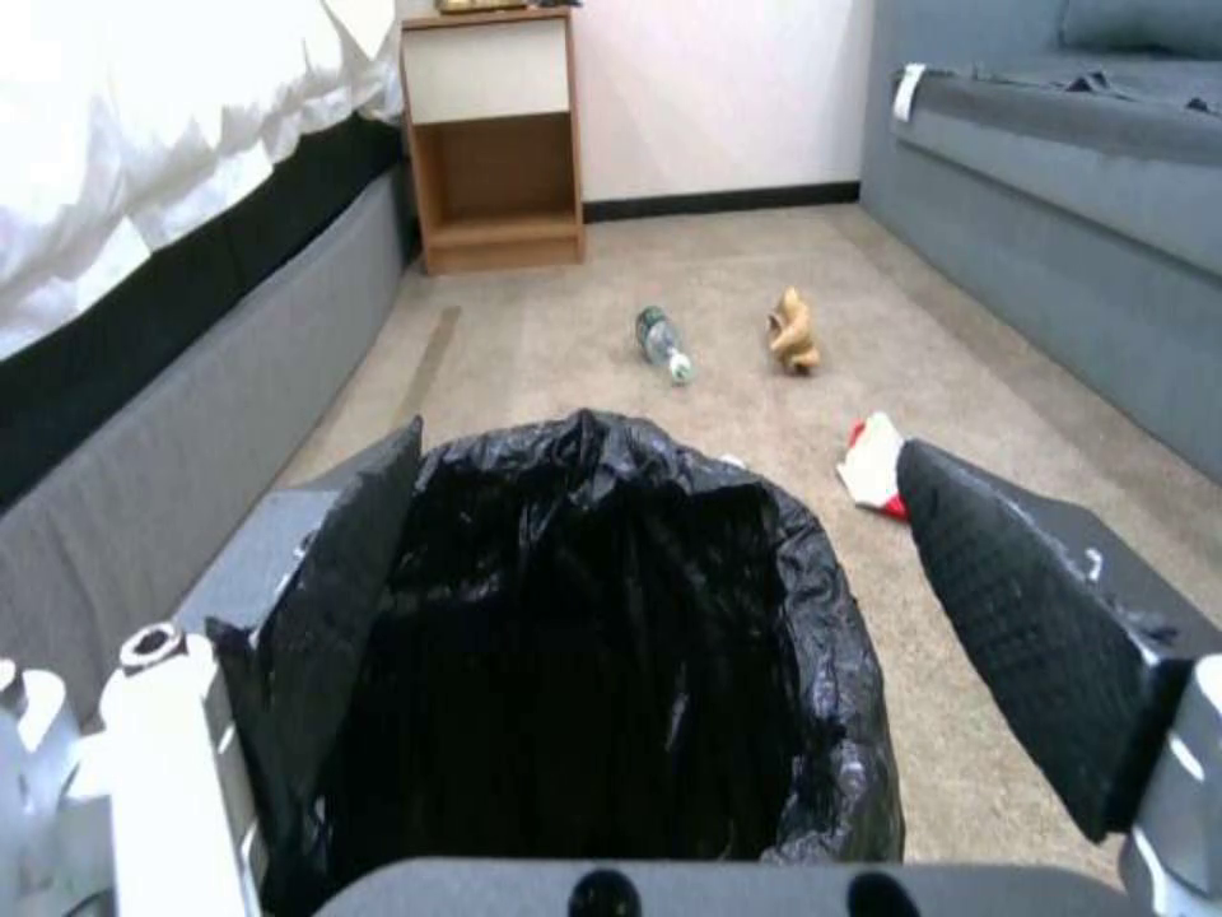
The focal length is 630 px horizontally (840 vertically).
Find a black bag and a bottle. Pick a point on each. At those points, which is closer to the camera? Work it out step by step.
Black bag: pixel (567, 641), depth ≈ 35.8 cm
Bottle: pixel (656, 333), depth ≈ 110.8 cm
Compare the depths: 35.8 < 110.8
Closer: black bag
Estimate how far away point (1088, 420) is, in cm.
90.5
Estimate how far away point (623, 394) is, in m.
1.052
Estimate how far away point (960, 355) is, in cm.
108.6
